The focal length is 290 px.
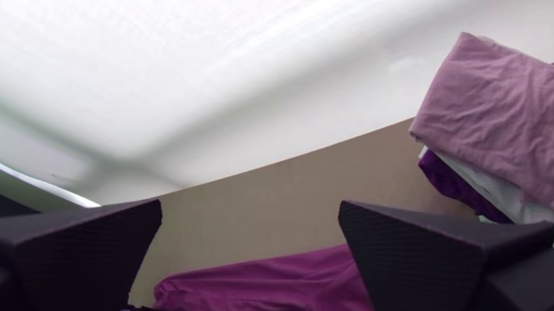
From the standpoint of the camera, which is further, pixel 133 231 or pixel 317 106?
pixel 317 106

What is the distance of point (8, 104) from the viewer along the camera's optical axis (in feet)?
1.625

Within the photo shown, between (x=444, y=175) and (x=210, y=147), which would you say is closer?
(x=444, y=175)

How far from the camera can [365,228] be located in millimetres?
90

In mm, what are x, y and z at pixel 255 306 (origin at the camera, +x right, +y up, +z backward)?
(-34, -284, -495)

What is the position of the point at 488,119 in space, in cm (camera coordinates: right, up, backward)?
(21.7, 3.2, -23.9)

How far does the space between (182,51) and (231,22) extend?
105 mm

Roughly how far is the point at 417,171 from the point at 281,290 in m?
0.308

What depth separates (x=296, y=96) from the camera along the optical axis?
582mm

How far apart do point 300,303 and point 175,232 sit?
42.5cm

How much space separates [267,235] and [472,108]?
0.432m

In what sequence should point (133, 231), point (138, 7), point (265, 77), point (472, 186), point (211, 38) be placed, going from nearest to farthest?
point (133, 231) < point (472, 186) < point (138, 7) < point (211, 38) < point (265, 77)

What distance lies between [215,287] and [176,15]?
0.535 metres

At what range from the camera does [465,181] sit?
29.0cm

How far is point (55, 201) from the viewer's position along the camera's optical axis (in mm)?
1063

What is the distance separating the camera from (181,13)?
0.390m

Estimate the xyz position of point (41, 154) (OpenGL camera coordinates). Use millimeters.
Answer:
(-758, -13, -717)

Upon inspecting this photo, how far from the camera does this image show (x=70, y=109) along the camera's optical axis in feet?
1.825

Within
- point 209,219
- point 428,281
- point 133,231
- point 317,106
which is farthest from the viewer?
point 209,219

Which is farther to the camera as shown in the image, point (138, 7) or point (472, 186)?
point (138, 7)

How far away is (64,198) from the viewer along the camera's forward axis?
1036 mm

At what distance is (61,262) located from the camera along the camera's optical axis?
4.8cm

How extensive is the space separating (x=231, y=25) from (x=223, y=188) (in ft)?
1.292
